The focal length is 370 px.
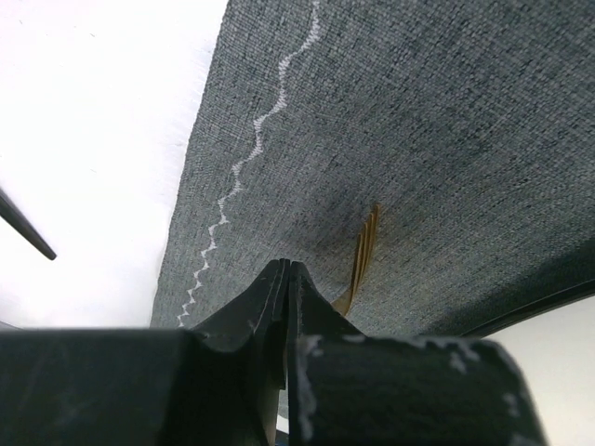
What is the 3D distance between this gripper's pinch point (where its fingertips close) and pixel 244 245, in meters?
0.029

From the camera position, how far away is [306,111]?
4.19 inches

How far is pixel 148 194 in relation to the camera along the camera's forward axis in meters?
0.158

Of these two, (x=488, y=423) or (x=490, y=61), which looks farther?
(x=490, y=61)

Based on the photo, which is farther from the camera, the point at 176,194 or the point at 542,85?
the point at 176,194

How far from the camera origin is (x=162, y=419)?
0.031 meters

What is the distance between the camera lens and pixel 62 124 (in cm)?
14.0

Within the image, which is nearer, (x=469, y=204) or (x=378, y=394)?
(x=378, y=394)

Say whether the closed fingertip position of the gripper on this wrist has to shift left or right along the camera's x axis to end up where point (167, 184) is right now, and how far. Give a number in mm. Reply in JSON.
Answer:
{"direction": "left", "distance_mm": 51}

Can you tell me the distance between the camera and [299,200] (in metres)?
0.135

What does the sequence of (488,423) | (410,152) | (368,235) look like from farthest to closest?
(368,235) > (410,152) > (488,423)

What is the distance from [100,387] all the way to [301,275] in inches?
3.58

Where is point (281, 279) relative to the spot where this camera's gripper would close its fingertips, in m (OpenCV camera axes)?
(-0.002, 0.001, -0.032)

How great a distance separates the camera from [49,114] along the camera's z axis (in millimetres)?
138

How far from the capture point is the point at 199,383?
0.135 feet

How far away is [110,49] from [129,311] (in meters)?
0.214

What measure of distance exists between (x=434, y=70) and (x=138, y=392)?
9.1 centimetres

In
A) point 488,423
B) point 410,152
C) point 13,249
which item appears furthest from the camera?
point 13,249

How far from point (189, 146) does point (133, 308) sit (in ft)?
0.610

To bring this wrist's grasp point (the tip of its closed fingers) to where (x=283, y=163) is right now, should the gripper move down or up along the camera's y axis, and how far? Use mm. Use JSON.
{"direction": "up", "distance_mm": 38}

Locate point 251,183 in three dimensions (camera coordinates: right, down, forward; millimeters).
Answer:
(-19, -16, 135)

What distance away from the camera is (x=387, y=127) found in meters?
0.105

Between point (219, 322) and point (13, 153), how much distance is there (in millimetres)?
150

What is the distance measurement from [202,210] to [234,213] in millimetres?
16

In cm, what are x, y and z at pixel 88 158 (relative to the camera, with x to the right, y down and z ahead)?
(-8.9, -2.9, 15.1)

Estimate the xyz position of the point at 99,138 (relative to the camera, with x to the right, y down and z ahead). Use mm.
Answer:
(-78, -34, 140)

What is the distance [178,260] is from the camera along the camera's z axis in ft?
0.630
